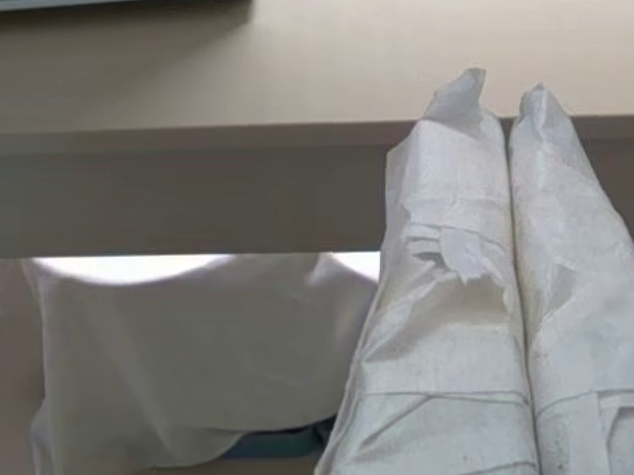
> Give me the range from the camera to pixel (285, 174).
Depth: 18.0 inches.
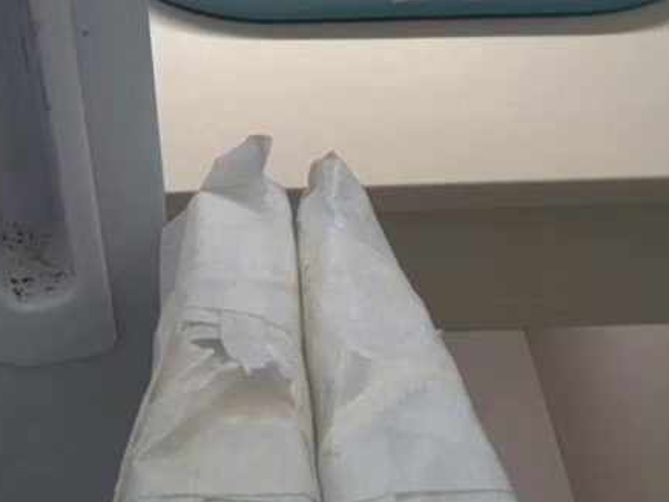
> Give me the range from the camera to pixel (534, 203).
Depth: 17.7 inches.
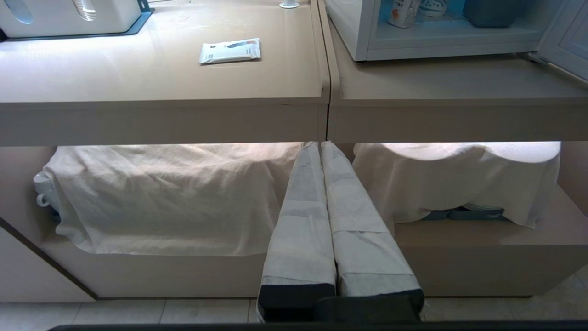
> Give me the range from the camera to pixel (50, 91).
Depth: 21.4 inches.
